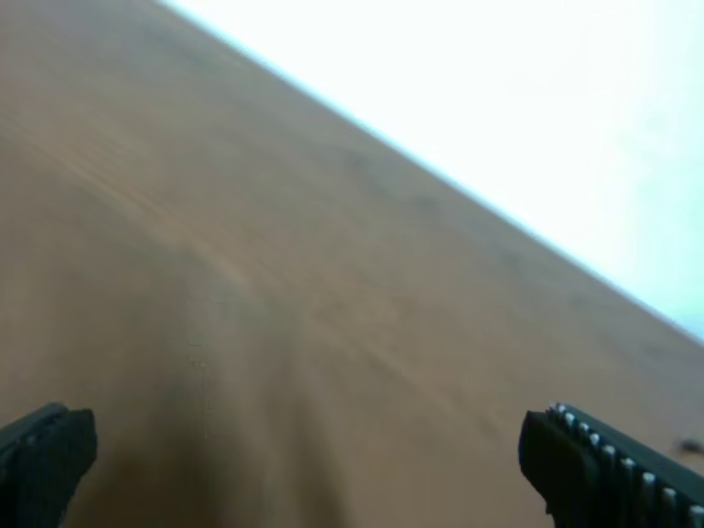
<question>distance the surface at (571,335) and the surface at (606,348)
[centimeters] Digits only.</question>
<answer>5</answer>
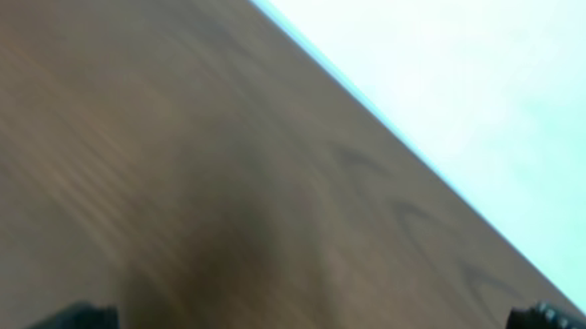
<question>distance the surface at (121,272) and the surface at (207,237)
[centimeters] Digits only.</question>
<answer>7</answer>
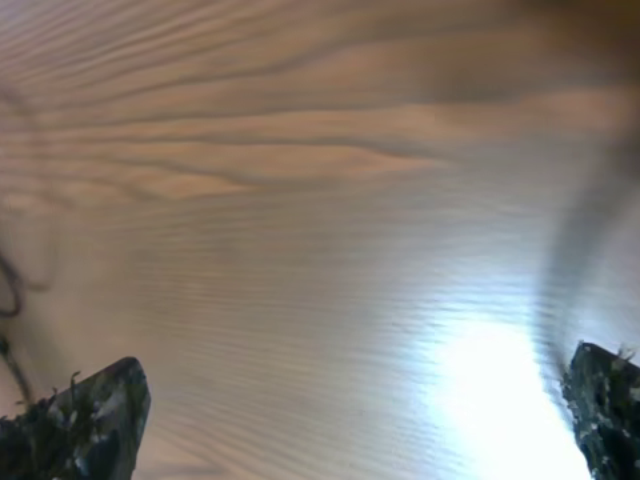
<question>distance the surface at (403,43) and the surface at (103,158)
[centimeters] Digits only.</question>
<answer>21</answer>
